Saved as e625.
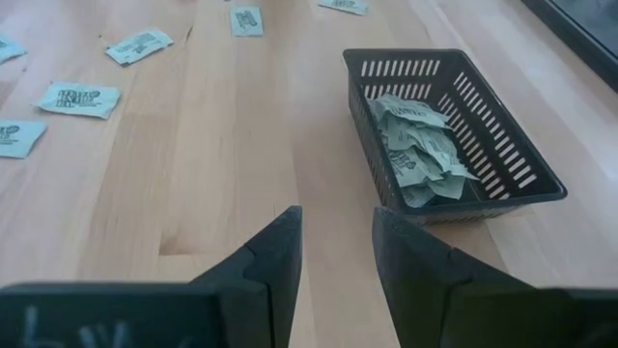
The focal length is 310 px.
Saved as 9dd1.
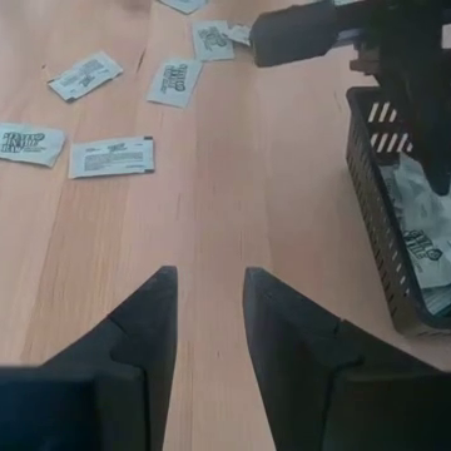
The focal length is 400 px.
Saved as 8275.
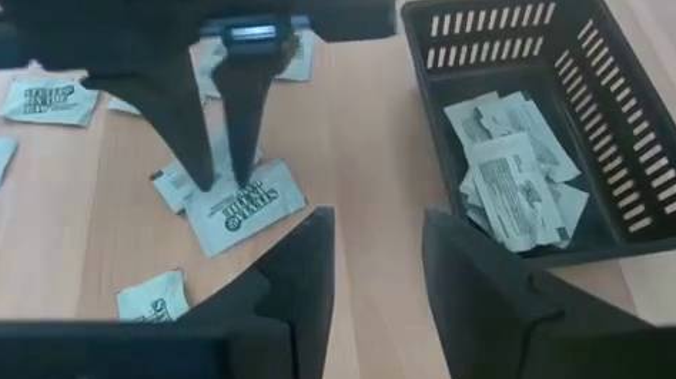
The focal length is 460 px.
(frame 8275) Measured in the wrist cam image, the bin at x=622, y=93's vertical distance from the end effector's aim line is 0.007 metres up.
